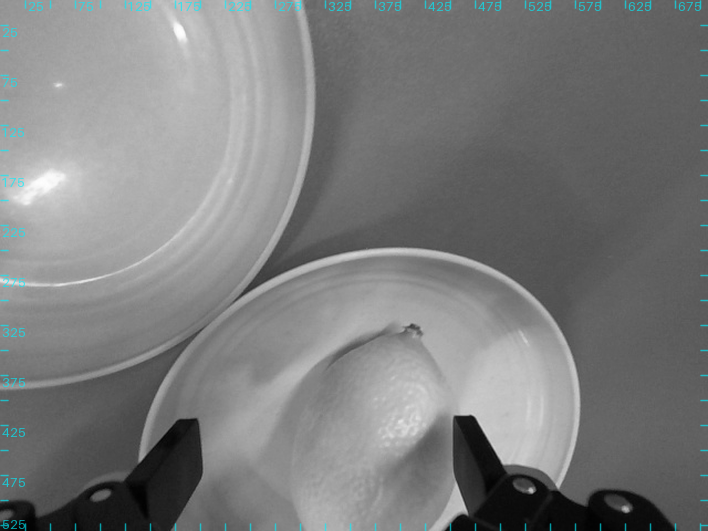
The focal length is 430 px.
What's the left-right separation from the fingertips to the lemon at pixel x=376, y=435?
Right: 0.017 m
